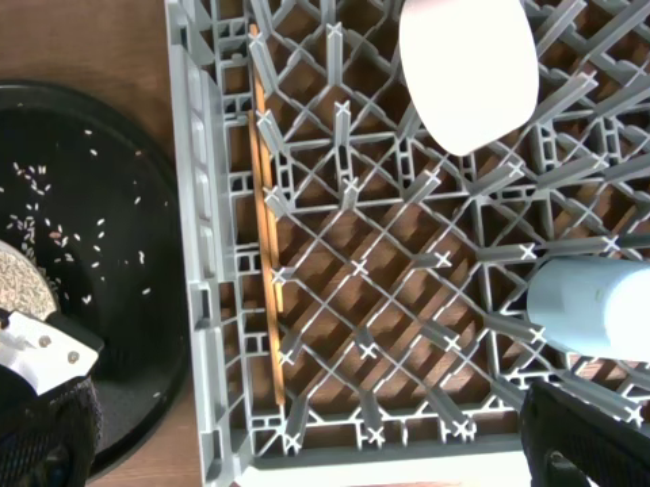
Locate the chopsticks and estimate the distance from the camera (cm). (268, 244), 36.4 cm
camera to the round tray distance pls
Reply in plain English. Looks like 38.2 cm.
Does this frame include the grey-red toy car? no
From where this photo was taken, how far away is the light-blue cup? Reply in plain English. About 27.0 cm.
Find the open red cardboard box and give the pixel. I don't see an open red cardboard box.
